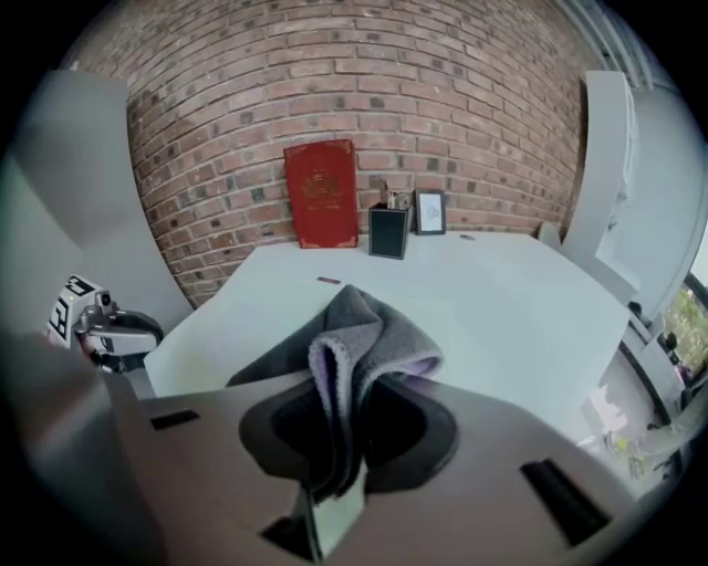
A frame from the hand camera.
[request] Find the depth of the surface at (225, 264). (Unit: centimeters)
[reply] 53.8 centimeters from the camera.
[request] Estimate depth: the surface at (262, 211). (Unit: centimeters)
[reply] Its depth is about 46.4 centimeters.
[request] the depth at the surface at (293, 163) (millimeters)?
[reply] I'd estimate 339 millimeters.
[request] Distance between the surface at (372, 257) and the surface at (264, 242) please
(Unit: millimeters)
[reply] Roughly 380 millimeters in a straight line.
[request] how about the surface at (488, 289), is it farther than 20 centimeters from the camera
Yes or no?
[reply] Yes.
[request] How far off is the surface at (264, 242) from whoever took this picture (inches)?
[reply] I'd estimate 20.6 inches.
